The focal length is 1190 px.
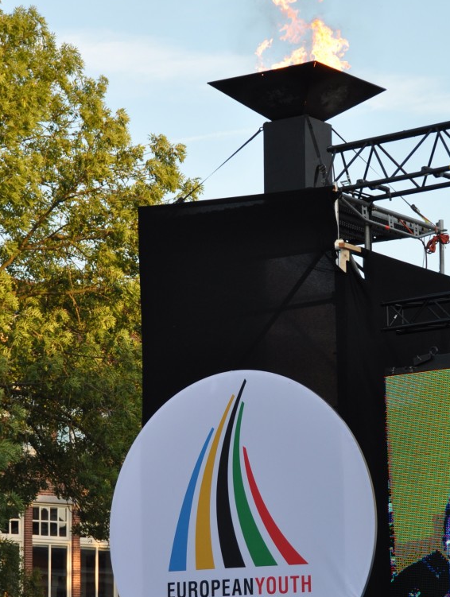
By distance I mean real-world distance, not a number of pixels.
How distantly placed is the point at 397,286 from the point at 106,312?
848 centimetres

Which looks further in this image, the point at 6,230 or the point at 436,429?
the point at 6,230

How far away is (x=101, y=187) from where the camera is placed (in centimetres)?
1991

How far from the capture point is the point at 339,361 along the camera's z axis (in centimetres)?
1018

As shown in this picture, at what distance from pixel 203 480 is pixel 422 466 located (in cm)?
187

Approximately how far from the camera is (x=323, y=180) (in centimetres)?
1092

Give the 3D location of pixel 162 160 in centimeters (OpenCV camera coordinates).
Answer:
(-109, -239, 2083)

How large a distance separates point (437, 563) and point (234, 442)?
6.45ft

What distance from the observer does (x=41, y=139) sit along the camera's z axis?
1940 centimetres

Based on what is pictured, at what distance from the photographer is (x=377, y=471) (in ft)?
33.5

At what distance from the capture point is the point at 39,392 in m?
18.4

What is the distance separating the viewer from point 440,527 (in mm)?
9472

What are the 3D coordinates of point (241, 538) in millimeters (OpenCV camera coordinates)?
(136, 2006, 9920)

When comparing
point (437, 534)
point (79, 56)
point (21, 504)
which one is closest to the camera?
point (437, 534)

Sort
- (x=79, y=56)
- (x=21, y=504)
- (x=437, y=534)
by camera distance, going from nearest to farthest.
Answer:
(x=437, y=534) → (x=21, y=504) → (x=79, y=56)

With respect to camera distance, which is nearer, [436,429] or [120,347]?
[436,429]

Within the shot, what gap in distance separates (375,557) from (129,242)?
34.3ft

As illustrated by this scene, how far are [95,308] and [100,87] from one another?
4.07 m

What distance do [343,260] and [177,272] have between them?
5.31ft

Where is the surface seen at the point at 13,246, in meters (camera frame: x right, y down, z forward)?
(-3.19, -0.78, 18.08)

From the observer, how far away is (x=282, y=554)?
9.72 meters

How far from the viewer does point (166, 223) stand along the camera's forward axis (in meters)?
11.2

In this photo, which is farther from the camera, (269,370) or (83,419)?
(83,419)
